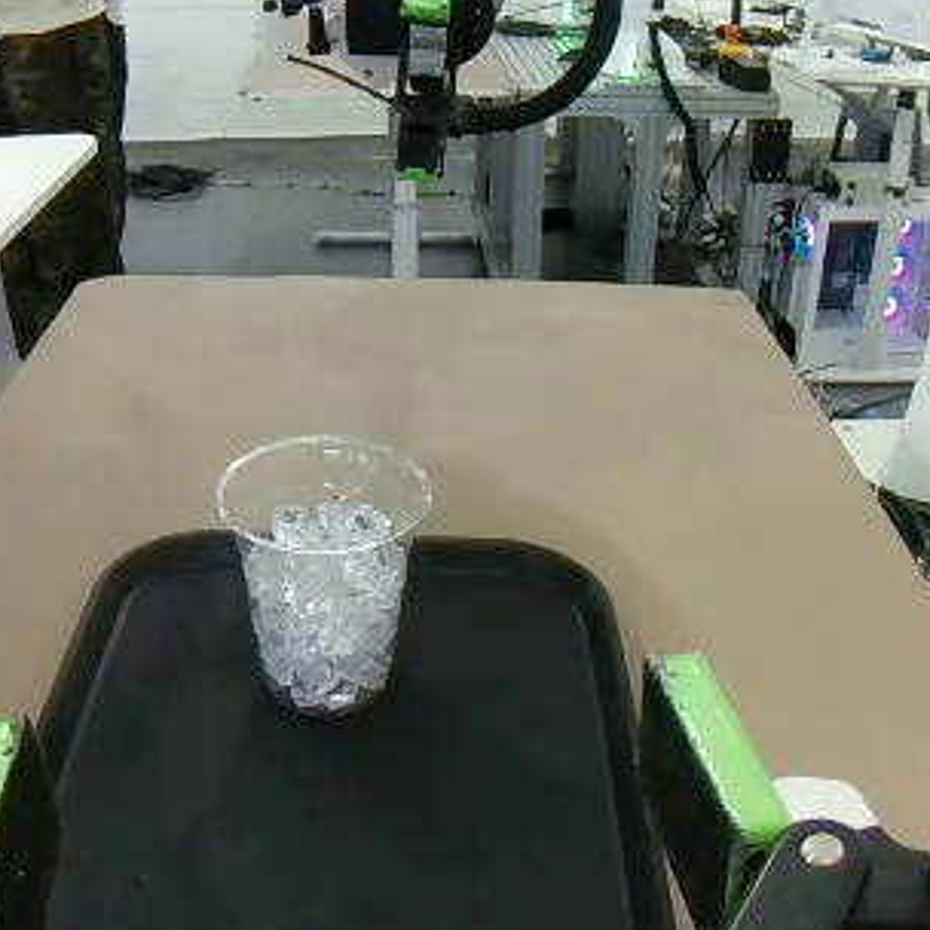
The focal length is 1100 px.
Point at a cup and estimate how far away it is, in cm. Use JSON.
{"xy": [319, 506], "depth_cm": 50.1}
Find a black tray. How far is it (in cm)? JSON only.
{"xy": [423, 879], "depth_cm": 41.3}
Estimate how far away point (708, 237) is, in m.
2.669
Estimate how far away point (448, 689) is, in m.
0.513
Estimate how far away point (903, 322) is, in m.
2.645
